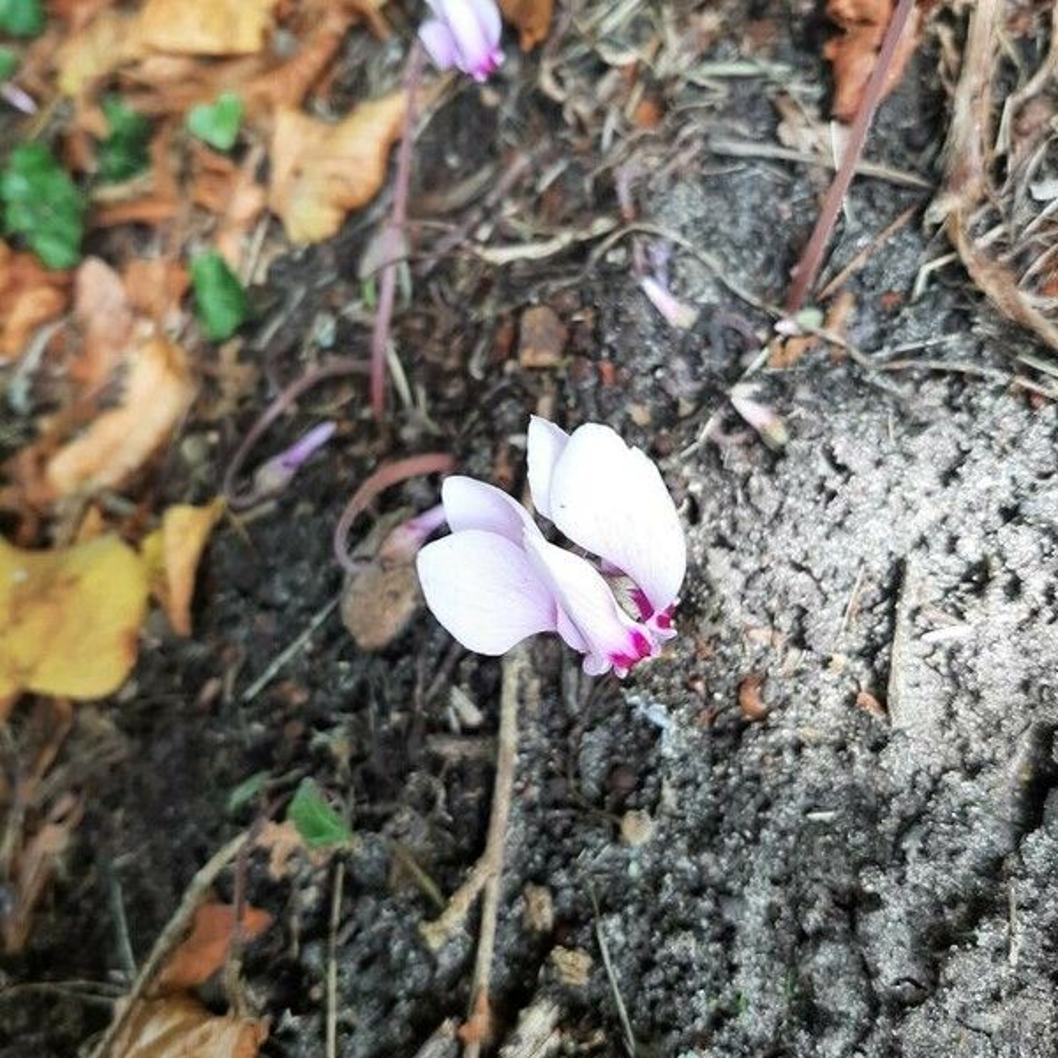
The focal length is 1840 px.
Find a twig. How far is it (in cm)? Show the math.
Position in the image: (496, 849)
Endpoints: (471, 1057), (517, 648)
Apparent span = √((517 − 471)² + (1057 − 648)²) = 412 px
Real span ≈ 4.4 cm
Distance from the camera = focal length × real span ÷ apparent span = 1840 × 4.4 ÷ 412 = 19.7 cm
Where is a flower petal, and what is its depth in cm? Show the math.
Position in the image: (619, 510)
Endpoints: (570, 438), (676, 595)
Apparent span = √((676 − 570)² + (595 − 438)²) = 189 px
Real span ≈ 1.8 cm
Distance from the camera = focal length × real span ÷ apparent span = 1840 × 1.8 ÷ 189 = 17.5 cm
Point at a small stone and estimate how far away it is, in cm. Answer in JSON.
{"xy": [542, 337], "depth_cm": 21.5}
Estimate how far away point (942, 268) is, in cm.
20.4
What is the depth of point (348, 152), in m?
0.248
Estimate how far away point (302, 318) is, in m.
0.244
